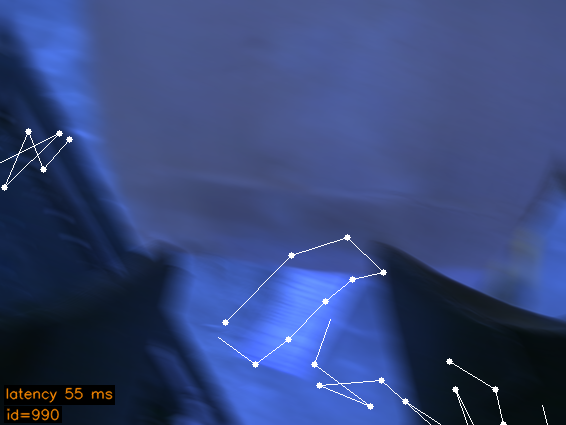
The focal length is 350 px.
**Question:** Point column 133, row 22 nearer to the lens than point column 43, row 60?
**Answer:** yes

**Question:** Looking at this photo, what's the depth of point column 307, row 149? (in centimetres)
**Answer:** ~12.3 cm

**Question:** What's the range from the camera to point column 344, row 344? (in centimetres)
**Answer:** ~26.4 cm

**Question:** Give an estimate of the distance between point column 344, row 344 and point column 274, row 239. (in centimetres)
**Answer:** ~15.5 cm

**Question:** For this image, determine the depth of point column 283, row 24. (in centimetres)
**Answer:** ~10.8 cm

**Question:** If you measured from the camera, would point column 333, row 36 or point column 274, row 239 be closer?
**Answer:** point column 333, row 36

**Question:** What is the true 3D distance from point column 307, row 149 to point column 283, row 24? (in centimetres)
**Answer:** ~4.0 cm

